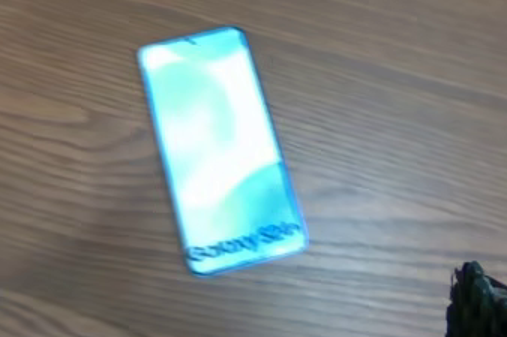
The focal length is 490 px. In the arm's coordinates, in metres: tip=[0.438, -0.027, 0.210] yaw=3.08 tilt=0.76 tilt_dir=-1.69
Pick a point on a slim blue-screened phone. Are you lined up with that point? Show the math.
Slim blue-screened phone: at (233, 196)
Where the gripper would land, going straight down: (204, 281)
Error right in the picture ≈ 0.018 m
Error up in the picture ≈ 0.053 m
Picture right, in the arm's axes = (cos(yaw), sin(yaw)) = (cos(3.08), sin(3.08)) = (-0.998, 0.062)
Picture up, in the arm's axes = (-sin(yaw), cos(yaw)) = (-0.062, -0.998)
Move = error right · picture right + error up · picture up = 0.018 · (-0.998, 0.062) + 0.053 · (-0.062, -0.998) = (-0.021, -0.052) m
Target = tip + move = (0.438, -0.027) + (-0.021, -0.052) = (0.417, -0.079) m
Distance to move = √((-0.021)² + (-0.052)²) = 0.056 m
Lined up (within 0.02 m)? 0.056 ≥ 0.02, so no
